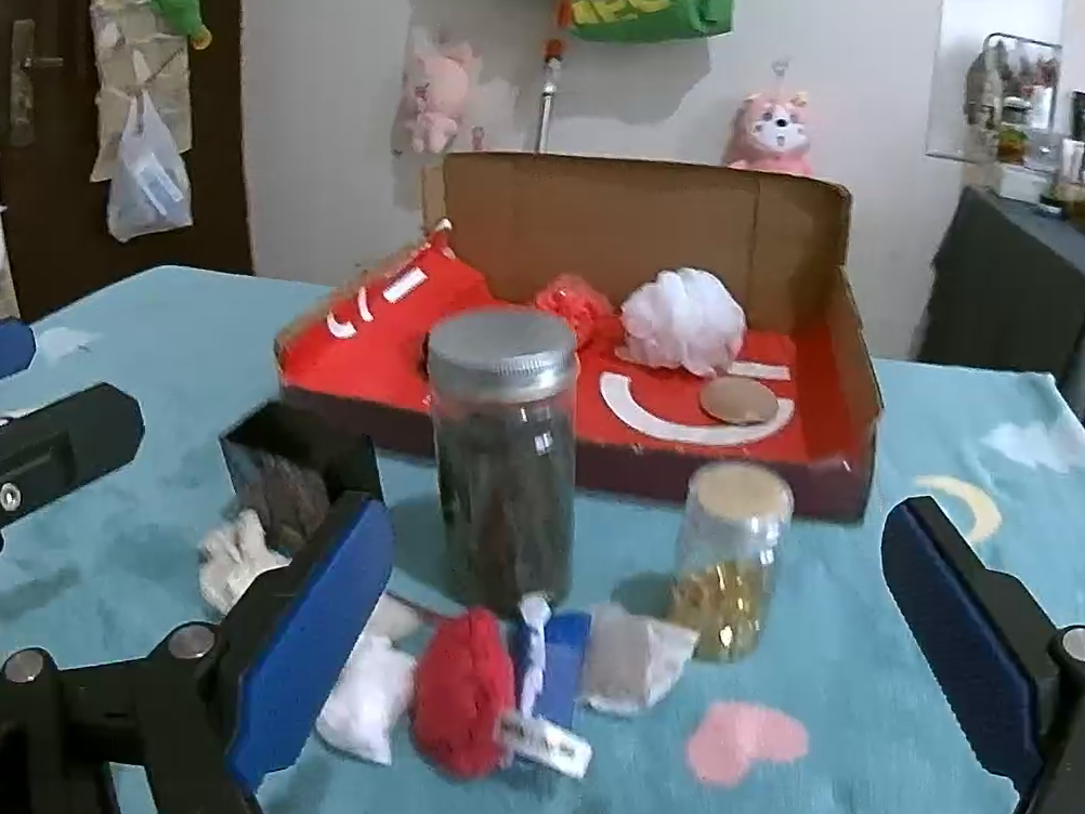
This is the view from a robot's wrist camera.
Find the depth of the white puff at (683, 306). Reply in plain English. The white puff at (683, 306) has a depth from the camera of 47.9 centimetres.
How wide do my fingers need to spread to hold the tall jar at (507, 463)? Reply in plain English. For the tall jar at (507, 463), the width is 5.5 centimetres.
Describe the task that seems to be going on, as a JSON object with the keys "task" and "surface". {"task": "picking up or sorting small items with a gripper", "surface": "table with a blue cloth"}
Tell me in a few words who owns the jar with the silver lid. Can't tell from the photo.
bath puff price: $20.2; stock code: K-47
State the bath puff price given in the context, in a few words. $20.2
Does the tall jar at (507, 463) or the table at (987, 388) sit farther from the camera? Reply in plain English. Between the tall jar at (507, 463) and the table at (987, 388), the one lying at greater depth is the table.
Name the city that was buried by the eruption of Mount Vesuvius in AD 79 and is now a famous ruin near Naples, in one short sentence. The city was Pompeii.
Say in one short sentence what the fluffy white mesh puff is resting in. The fluffy white mesh puff is resting in the open cardboard box with the red interior.
